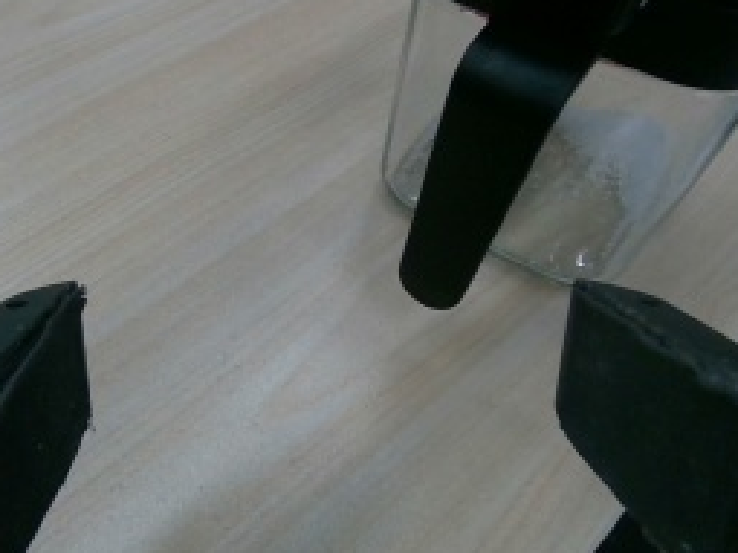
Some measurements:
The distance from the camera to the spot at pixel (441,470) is 141 mm.
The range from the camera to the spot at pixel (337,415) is 146 mm.
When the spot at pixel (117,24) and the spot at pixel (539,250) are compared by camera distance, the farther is the spot at pixel (117,24).
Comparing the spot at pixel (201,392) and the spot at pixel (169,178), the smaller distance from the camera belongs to the spot at pixel (201,392).
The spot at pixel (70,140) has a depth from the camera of 195 mm.
